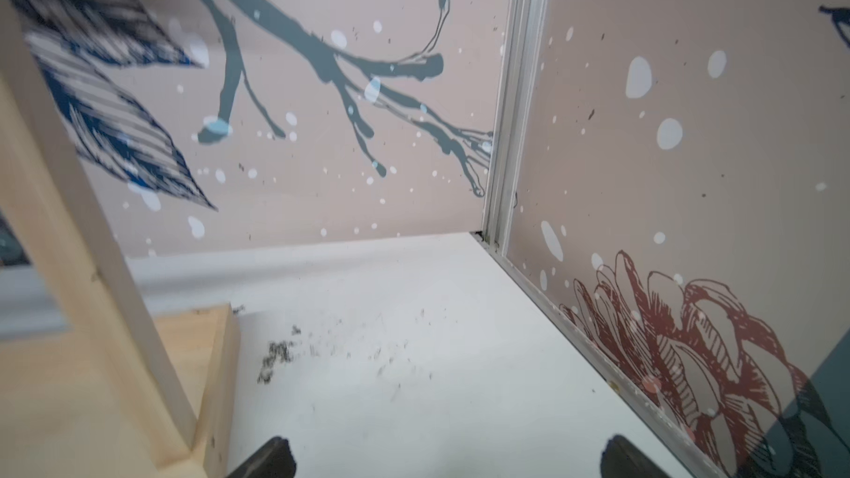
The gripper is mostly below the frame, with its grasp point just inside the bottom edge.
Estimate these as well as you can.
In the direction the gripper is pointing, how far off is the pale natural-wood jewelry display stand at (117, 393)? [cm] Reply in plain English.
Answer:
4.0cm along the approach axis.
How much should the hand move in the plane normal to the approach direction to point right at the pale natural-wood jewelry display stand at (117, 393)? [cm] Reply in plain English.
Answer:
It's 14.9cm left and 2.1cm down in the gripper's frame.
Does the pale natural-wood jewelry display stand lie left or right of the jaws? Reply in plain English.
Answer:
I'd say left.
